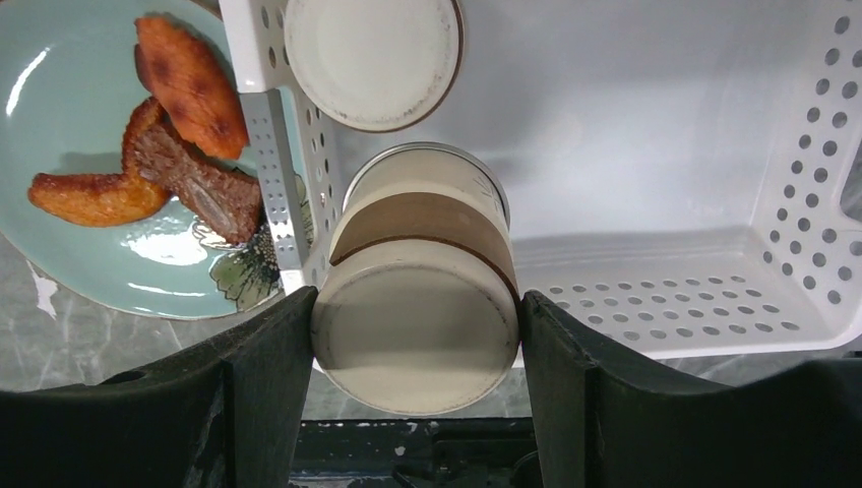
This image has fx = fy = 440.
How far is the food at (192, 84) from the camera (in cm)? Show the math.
Physical span ≈ 3.6 cm
Edge pixels: (163, 106), (219, 65)
Span in the image = √((219 - 163)² + (106 - 65)²) = 69 px
Distance from the camera = focal length × physical span / span in the image = 440 × 3.6 / 69 = 23.0 cm
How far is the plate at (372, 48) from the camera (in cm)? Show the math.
Physical span ≈ 6.3 cm
Edge pixels: (291, 66), (457, 66)
Span in the image = 457 - 291 = 166 px
Distance from the camera = focal length × physical span / span in the image = 440 × 6.3 / 166 = 16.7 cm
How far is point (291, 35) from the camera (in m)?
0.161
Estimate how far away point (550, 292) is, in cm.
28.3
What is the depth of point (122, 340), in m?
0.323
